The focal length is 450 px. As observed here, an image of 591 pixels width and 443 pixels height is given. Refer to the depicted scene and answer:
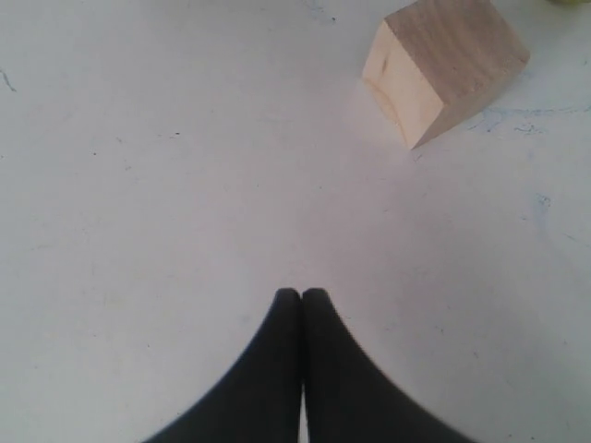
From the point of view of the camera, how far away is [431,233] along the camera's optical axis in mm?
276

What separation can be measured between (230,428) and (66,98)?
285mm

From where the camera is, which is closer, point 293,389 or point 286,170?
point 293,389

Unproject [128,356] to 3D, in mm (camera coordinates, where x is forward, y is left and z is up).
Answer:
(250, 90, -85)

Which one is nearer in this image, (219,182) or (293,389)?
(293,389)

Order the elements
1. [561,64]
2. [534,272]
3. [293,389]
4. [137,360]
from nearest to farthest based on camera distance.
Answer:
[293,389] → [137,360] → [534,272] → [561,64]

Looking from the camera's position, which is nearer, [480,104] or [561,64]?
[480,104]

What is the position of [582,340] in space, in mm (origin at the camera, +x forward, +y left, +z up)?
(262, -164, -79)

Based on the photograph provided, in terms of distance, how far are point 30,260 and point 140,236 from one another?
0.205 feet

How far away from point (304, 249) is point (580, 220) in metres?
0.171

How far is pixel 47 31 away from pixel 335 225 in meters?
0.229

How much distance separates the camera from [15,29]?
0.997 feet

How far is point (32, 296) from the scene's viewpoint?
258 mm

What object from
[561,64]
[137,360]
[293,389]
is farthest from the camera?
[561,64]

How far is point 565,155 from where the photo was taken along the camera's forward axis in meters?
0.294

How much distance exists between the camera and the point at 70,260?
26.4cm

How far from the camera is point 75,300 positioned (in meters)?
0.258

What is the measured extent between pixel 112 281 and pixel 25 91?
5.41 inches

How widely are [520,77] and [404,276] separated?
159 mm

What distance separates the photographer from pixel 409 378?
0.253 metres

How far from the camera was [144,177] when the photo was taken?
27.9 centimetres

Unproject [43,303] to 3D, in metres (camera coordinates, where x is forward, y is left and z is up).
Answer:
(0.257, 0.140, -0.057)

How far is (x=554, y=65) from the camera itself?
312 mm
